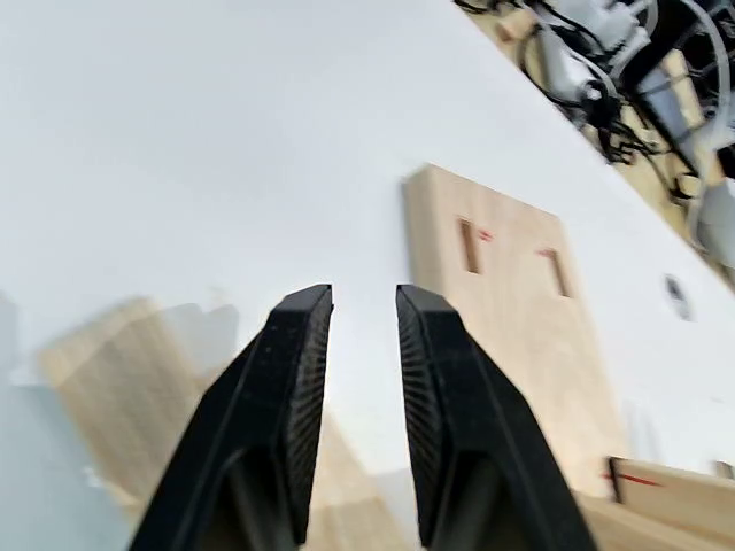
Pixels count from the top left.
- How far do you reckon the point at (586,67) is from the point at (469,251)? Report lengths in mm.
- 380mm
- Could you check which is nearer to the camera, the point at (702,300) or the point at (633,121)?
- the point at (702,300)
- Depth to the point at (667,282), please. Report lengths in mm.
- 408mm
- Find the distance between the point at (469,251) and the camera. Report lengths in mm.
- 219mm
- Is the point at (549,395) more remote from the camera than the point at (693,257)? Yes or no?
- no
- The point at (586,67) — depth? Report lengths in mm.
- 425mm
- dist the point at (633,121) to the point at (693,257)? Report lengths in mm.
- 248mm
